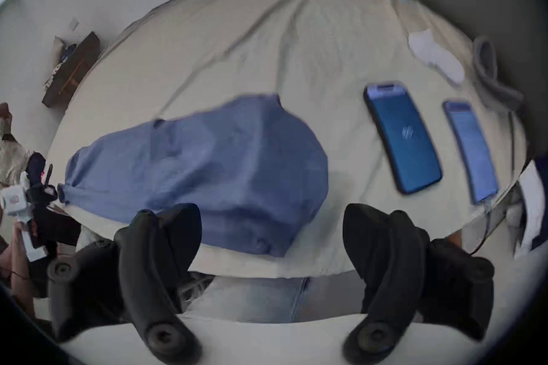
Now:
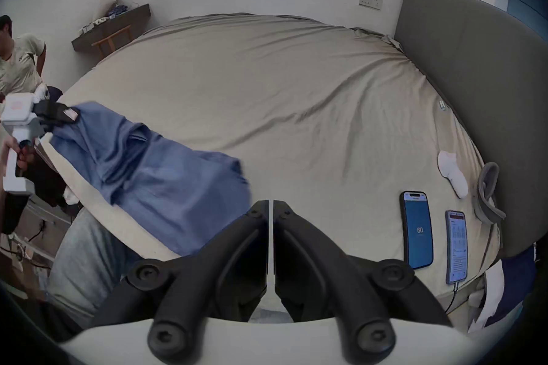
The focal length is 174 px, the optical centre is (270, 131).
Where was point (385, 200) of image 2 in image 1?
[342, 105]
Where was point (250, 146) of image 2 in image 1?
[178, 101]
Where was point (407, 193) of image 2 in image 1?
[372, 87]
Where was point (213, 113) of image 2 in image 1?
[150, 90]
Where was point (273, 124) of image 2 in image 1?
[198, 73]
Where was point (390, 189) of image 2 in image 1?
[346, 91]
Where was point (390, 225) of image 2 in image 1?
[357, 133]
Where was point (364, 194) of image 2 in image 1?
[308, 103]
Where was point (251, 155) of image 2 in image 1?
[179, 109]
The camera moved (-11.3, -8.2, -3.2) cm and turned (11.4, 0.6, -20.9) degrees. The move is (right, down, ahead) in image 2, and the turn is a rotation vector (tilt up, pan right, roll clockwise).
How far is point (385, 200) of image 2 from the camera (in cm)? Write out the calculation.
In image 1: (342, 105)
Lens distortion: too large to triangulate
Estimated depth ≈ 25.3 cm
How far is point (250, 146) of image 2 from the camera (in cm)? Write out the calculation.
In image 1: (178, 101)
Lens distortion: too large to triangulate
Estimated depth ≈ 33.0 cm
